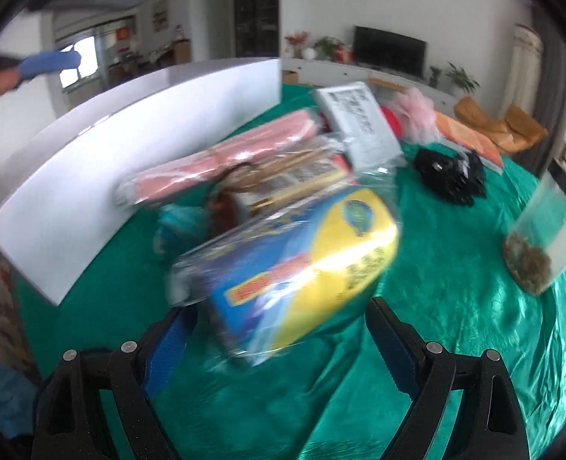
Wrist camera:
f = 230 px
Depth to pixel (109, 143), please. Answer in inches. approx. 5.2 inches
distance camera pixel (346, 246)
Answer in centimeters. approx. 10.5 centimeters
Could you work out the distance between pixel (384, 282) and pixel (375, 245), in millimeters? approx. 46 millimeters
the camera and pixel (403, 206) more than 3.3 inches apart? yes
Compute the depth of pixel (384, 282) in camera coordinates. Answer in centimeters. approx. 14.2 centimeters
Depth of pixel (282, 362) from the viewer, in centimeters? approx. 10.9 centimeters
